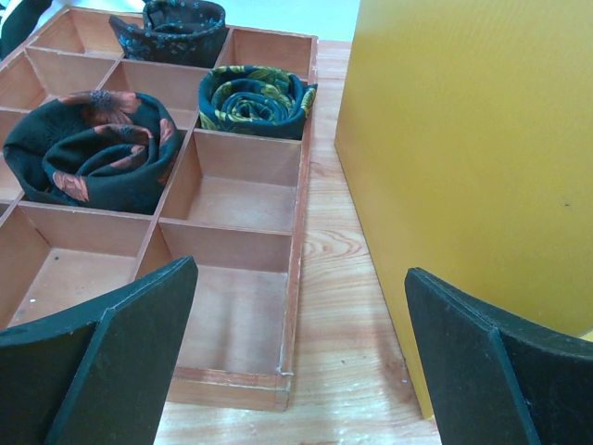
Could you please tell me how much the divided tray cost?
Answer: I can't tell from the photo.
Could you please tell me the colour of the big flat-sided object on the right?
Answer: Yellow
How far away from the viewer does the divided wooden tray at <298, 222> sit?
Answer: Approx. 22.5 centimeters
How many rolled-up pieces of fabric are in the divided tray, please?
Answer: Three
